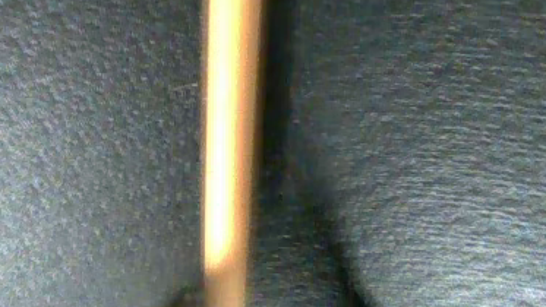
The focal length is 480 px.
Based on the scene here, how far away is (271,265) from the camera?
9.1 cm

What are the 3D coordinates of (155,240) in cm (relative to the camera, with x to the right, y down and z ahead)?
(-2.3, 1.7, 9.3)

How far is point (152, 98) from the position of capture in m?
0.083

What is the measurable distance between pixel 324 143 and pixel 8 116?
0.057 m

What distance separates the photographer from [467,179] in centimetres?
8.6

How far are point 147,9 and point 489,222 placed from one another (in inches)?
2.83

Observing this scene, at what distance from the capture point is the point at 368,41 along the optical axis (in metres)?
0.077

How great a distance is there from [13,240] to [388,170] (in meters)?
0.074

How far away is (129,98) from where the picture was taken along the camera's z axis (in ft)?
0.271

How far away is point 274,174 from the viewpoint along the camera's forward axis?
8.5 cm

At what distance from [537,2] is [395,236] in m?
0.046

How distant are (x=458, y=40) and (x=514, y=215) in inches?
1.37

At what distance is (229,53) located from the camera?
0.076 m

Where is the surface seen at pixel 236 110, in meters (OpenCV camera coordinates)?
(-0.006, -0.007, 0.079)

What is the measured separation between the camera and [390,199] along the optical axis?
0.288 ft

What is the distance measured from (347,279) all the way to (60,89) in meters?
0.064

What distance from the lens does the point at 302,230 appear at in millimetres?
89

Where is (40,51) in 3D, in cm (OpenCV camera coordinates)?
(-4.0, -1.8, 8.0)
